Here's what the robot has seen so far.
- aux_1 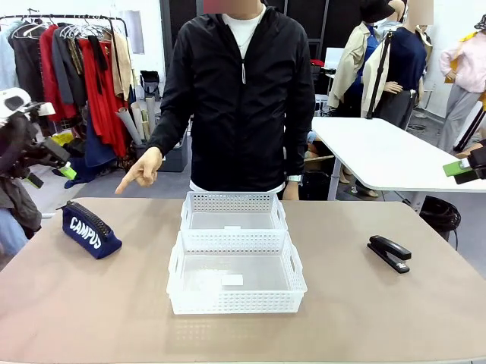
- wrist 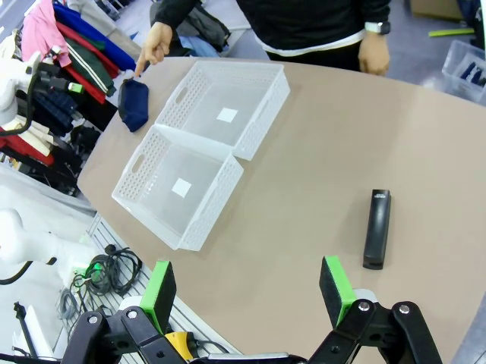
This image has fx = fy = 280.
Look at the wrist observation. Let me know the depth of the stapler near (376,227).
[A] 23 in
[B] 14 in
[B]
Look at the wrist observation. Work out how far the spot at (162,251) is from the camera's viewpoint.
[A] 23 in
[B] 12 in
[A]
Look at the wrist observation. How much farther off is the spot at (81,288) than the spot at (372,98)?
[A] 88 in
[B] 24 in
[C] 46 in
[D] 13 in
[D]
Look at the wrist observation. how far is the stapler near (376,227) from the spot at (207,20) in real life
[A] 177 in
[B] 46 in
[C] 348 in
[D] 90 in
[D]
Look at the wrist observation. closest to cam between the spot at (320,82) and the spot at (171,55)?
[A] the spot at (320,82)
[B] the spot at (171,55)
[A]
